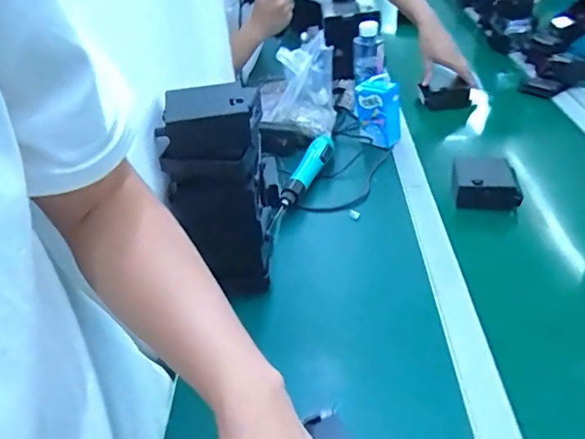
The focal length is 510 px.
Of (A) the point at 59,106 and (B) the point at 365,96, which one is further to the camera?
(B) the point at 365,96

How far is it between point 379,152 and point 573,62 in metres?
0.511

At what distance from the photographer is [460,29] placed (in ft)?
5.766

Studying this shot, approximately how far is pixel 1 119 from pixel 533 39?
129.7 centimetres

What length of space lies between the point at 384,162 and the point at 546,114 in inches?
18.11

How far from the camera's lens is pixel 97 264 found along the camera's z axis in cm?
36.9

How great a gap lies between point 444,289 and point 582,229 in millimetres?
553

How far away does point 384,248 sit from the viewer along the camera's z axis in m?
0.725

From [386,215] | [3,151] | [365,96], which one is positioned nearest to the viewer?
[3,151]

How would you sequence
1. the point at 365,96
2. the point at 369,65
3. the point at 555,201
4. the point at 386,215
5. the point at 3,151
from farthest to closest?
the point at 555,201
the point at 369,65
the point at 365,96
the point at 386,215
the point at 3,151

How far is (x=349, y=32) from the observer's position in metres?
1.150

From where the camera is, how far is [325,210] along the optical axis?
2.592 ft

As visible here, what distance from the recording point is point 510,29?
1.286 m

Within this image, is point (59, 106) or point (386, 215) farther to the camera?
point (386, 215)

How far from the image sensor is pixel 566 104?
1074mm

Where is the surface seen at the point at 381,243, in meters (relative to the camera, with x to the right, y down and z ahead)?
(0.127, 0.035, 0.732)

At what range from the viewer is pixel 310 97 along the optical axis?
0.983m

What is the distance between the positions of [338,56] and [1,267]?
103.1 cm

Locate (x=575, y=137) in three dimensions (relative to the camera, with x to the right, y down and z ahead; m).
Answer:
(0.577, -0.168, 1.040)

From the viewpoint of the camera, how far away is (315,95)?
0.976 meters

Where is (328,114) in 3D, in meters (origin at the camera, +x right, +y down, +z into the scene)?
(0.070, -0.202, 0.979)

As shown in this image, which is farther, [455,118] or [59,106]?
[455,118]

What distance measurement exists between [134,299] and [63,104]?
149 millimetres
